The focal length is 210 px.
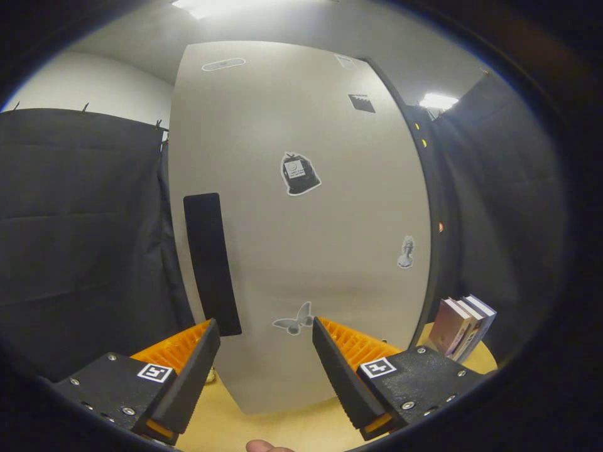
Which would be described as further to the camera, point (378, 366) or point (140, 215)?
point (140, 215)

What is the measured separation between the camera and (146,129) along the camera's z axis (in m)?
0.83

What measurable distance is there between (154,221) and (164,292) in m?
0.42

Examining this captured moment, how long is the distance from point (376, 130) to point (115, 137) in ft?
3.77

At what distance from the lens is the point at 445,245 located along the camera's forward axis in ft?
2.71

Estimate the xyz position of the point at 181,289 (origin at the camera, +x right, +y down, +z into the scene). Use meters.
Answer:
(-0.579, 0.360, 0.839)

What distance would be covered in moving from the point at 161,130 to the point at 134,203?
0.63 m

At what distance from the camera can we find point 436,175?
33.82 inches

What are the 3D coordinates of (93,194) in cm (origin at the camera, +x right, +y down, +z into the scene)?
(-84.4, -16.8, 51.1)

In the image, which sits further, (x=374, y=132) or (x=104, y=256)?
(x=104, y=256)

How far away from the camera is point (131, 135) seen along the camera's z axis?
0.72 meters

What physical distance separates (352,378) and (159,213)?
3.683ft

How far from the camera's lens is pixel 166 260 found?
835 mm

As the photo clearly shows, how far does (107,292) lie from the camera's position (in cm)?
49.7

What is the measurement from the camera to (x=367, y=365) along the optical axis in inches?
2.83

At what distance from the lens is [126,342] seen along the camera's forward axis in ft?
1.59
